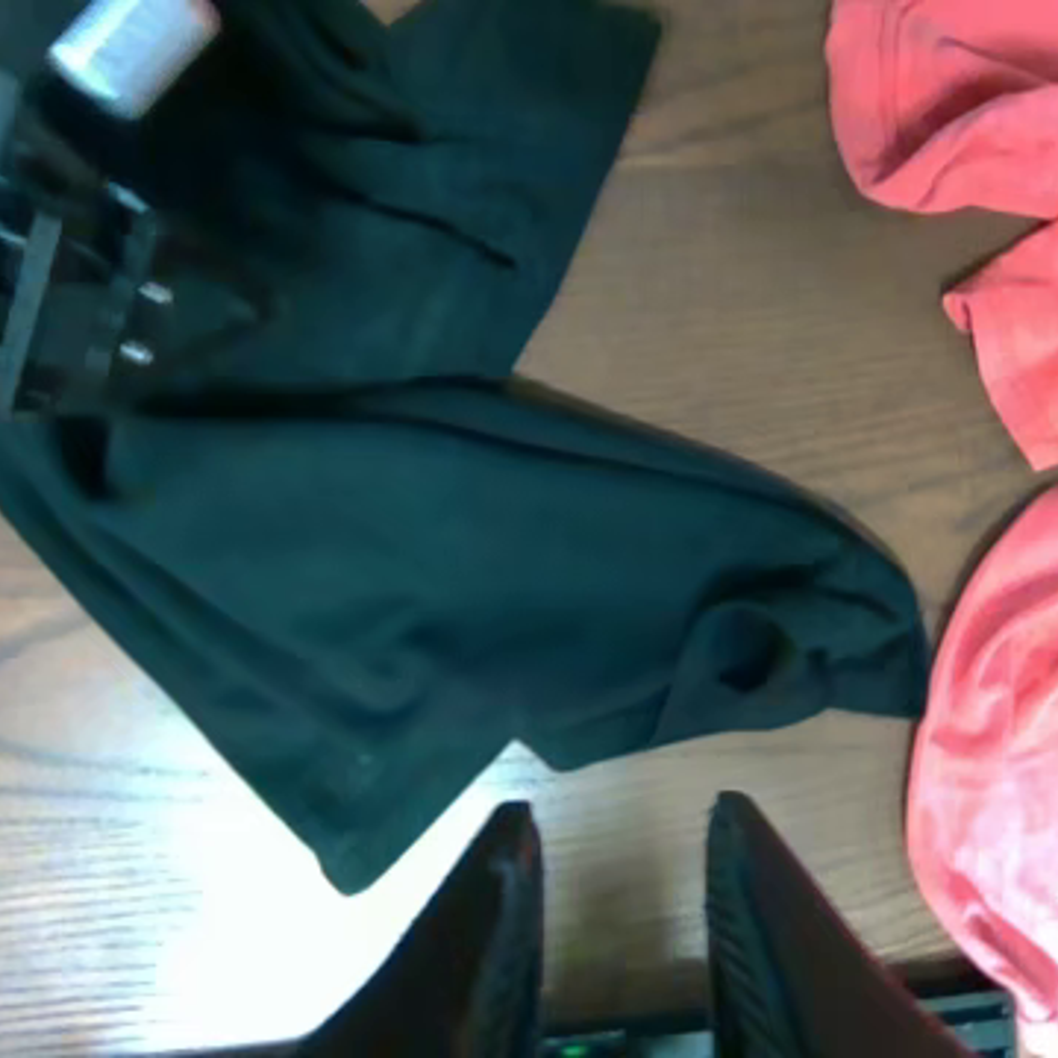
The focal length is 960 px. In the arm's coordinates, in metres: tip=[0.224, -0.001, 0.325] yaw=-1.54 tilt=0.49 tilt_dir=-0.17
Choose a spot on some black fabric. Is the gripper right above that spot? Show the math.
Black fabric: at (412, 568)
Spot straight below the gripper: (544, 639)
Gap right in the image ~ -0.055 m
Gap up in the image ~ 0.031 m
Image right, in the arm's axes = (cos(yaw), sin(yaw)) = (cos(-1.54), sin(-1.54)) = (0.031, -1.000)
Image up, in the arm's axes = (-sin(yaw), cos(yaw)) = (1.000, 0.031)
Move = gap right * image right + gap up * image up = -0.055 * (0.031, -1.000) + 0.031 * (1.000, 0.031) = (0.029, 0.056) m
Target = tip + move = (0.224, -0.001) + (0.029, 0.056) = (0.253, 0.055) m
Distance to move = sqrt(0.029**2 + 0.056**2) = 0.063 m
Lined up (within 0.02 m)? 0.063 >= 0.02, so no
